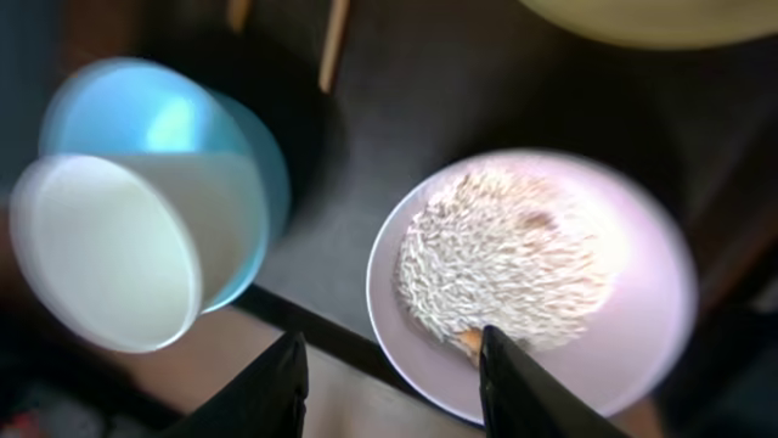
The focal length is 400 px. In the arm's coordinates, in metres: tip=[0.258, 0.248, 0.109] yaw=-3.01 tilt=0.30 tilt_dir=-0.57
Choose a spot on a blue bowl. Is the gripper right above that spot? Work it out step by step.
Blue bowl: pixel (128, 108)
Going straight down, the gripper lands at: (437, 238)
Gap right in the picture ≈ -0.153 m
Gap up in the picture ≈ 0.064 m
Picture right, in the arm's axes = (cos(yaw), sin(yaw)) = (cos(-3.01), sin(-3.01)) = (-0.991, -0.131)
Picture up, in the arm's axes = (-sin(yaw), cos(yaw)) = (0.131, -0.991)
Move = gap right × picture right + gap up × picture up = -0.153 × (-0.991, -0.131) + 0.064 × (0.131, -0.991) = (0.160, -0.043) m
Goal = tip + move = (0.258, 0.248) + (0.160, -0.043) = (0.418, 0.205) m
Distance to move = √(0.160² + (-0.043)²) = 0.166 m
Lined up (within 0.02 m)? 0.166 ≥ 0.02, so no
